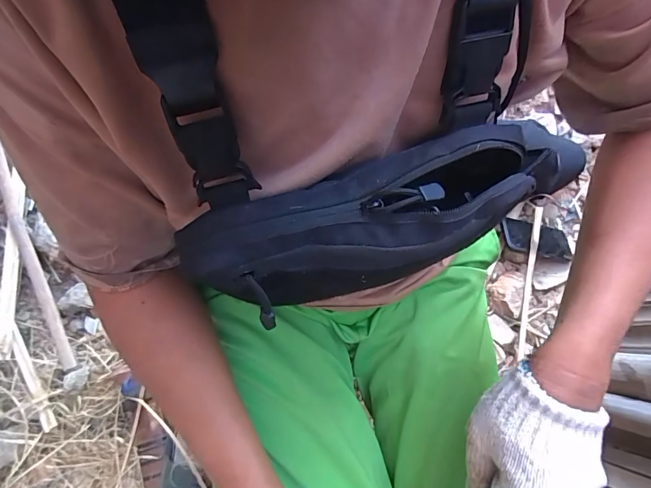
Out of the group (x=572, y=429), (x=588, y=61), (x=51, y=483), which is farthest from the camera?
(x=51, y=483)

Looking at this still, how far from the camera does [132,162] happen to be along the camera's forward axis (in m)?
0.23

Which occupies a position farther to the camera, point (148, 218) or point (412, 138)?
point (148, 218)

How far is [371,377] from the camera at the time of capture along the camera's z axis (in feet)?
1.67

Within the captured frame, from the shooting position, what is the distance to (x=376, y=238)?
0.24 meters

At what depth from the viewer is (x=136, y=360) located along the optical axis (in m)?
0.33

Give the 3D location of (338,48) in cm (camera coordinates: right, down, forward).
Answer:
(0.7, -10.3, 20.6)

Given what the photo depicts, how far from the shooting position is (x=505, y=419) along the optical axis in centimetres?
28.9

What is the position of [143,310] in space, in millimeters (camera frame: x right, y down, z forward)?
(-155, 57, 334)

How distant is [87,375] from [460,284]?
69.7 centimetres

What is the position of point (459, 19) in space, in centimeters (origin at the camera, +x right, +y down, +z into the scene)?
(7.1, -12.0, 20.8)

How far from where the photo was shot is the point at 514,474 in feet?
0.90

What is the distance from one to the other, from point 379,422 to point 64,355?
610 mm

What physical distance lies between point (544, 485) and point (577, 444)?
0.04 metres

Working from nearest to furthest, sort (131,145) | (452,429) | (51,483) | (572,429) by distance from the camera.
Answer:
(131,145), (572,429), (452,429), (51,483)

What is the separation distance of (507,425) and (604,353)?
90mm

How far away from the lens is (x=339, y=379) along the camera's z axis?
422 millimetres

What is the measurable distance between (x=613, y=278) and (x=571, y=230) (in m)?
0.68

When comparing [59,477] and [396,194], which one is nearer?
[396,194]

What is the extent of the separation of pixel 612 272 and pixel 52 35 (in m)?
0.38

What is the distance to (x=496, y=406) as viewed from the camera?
0.30 m

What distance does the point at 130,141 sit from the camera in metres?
0.22
